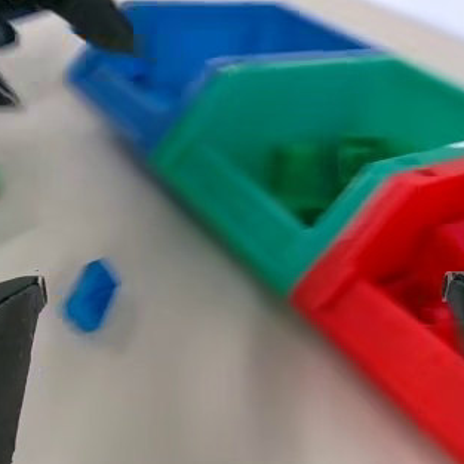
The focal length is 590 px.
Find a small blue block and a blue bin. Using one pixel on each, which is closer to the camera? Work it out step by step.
Small blue block: at (88, 303), depth ≈ 23.8 cm
Blue bin: at (131, 98), depth ≈ 32.9 cm
Depths: 23.8 < 32.9
Answer: small blue block
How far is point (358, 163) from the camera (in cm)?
35.2
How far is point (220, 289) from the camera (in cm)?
27.4
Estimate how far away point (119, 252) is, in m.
0.29
